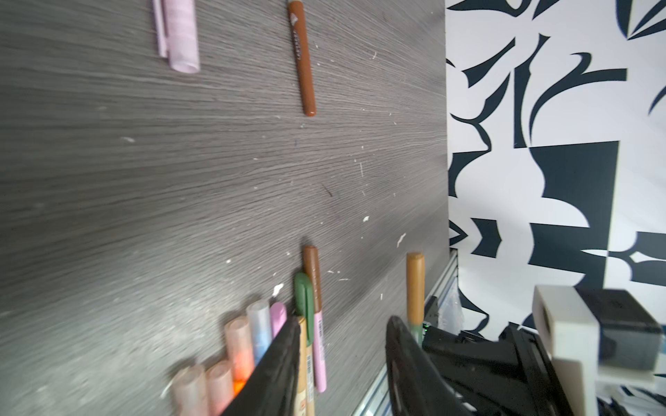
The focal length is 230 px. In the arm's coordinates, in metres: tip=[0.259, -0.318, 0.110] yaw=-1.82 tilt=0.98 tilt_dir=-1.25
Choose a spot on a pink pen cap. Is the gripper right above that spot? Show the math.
Pink pen cap: pixel (174, 18)
Where the gripper would land: (222, 280)
Gap right in the image ≈ -0.032 m
Gap up in the image ≈ 0.137 m
Image right, in the arm's axes = (cos(yaw), sin(yaw)) = (cos(-1.82), sin(-1.82)) = (-0.247, -0.969)
Image up, in the arm's axes = (-sin(yaw), cos(yaw)) = (0.969, -0.247)
Move = gap right * image right + gap up * image up = -0.032 * (-0.247, -0.969) + 0.137 * (0.969, -0.247) = (0.141, -0.003) m
Target = tip + move = (0.259, -0.318) + (0.141, -0.003) = (0.400, -0.321) m
Distance to move = sqrt(0.141^2 + (-0.003)^2) = 0.141 m
Lined up (within 0.02 m)? 0.141 >= 0.02, so no
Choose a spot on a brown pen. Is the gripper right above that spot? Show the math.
Brown pen: pixel (308, 97)
Where the gripper would land: (222, 280)
Gap right in the image ≈ 0.066 m
Gap up in the image ≈ 0.130 m
Image right, in the arm's axes = (cos(yaw), sin(yaw)) = (cos(-1.82), sin(-1.82)) = (-0.247, -0.969)
Image up, in the arm's axes = (-sin(yaw), cos(yaw)) = (0.969, -0.247)
Move = gap right * image right + gap up * image up = 0.066 * (-0.247, -0.969) + 0.130 * (0.969, -0.247) = (0.110, -0.096) m
Target = tip + move = (0.259, -0.318) + (0.110, -0.096) = (0.369, -0.414) m
Distance to move = sqrt(0.110^2 + (-0.096)^2) = 0.146 m
Lined up (within 0.02 m)? 0.146 >= 0.02, so no
